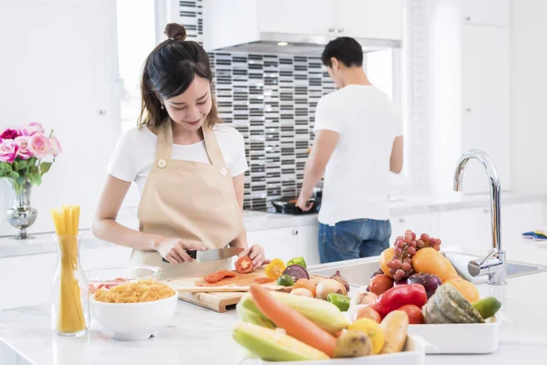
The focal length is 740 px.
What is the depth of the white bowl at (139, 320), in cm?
156.2
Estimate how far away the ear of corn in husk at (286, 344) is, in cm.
116.1
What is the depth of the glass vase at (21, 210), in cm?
334.8
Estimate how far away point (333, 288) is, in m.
1.807
